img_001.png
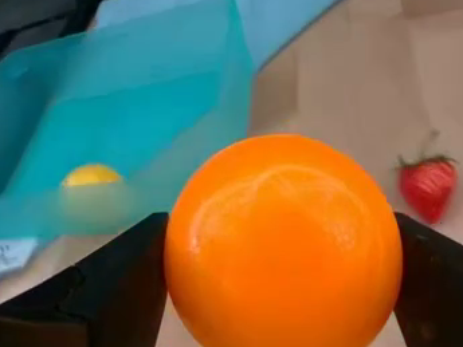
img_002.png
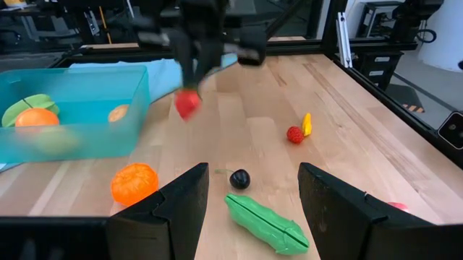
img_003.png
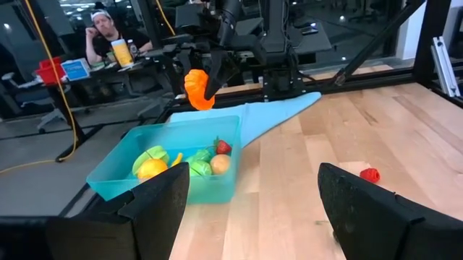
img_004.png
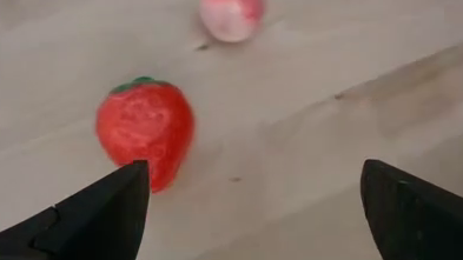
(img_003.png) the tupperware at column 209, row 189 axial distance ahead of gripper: 22 centimetres
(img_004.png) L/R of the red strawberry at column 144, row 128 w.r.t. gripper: left
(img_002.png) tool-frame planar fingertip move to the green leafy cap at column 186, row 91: left 7 centimetres, up 0 centimetres
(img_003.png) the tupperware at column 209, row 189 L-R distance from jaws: left 5 centimetres
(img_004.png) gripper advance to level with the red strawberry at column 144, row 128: 4 centimetres
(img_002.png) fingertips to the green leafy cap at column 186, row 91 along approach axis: 20 centimetres
